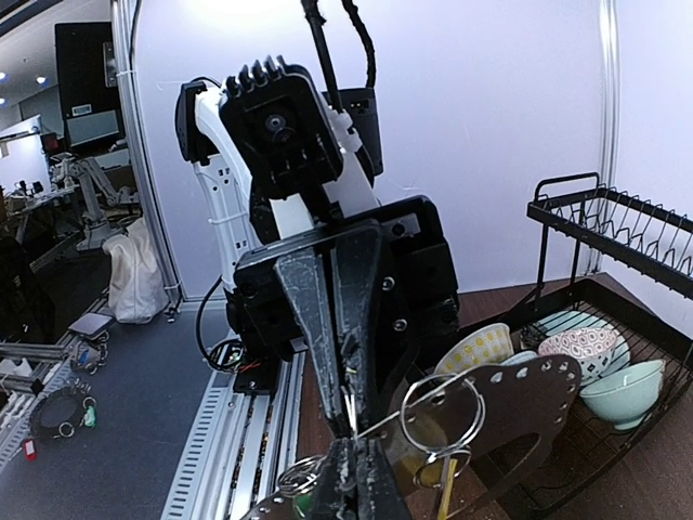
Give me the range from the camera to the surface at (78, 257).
Approximately 3187 millimeters.
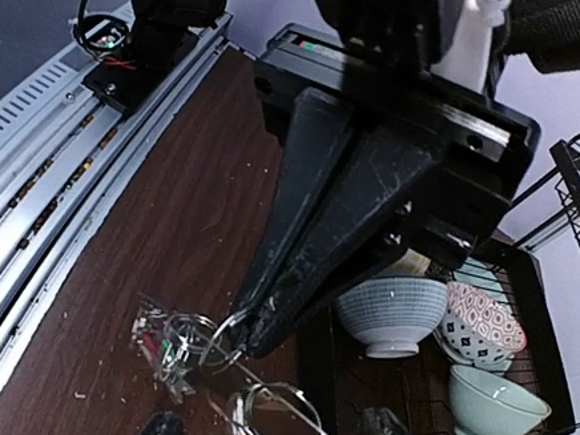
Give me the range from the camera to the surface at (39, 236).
Approximately 335 millimeters.
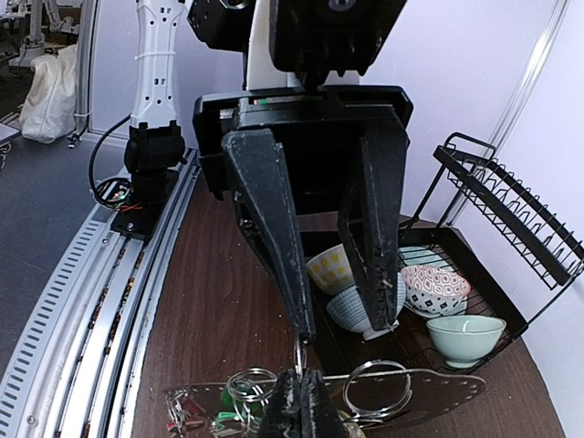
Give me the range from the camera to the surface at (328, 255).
Approximately 393 millimeters.
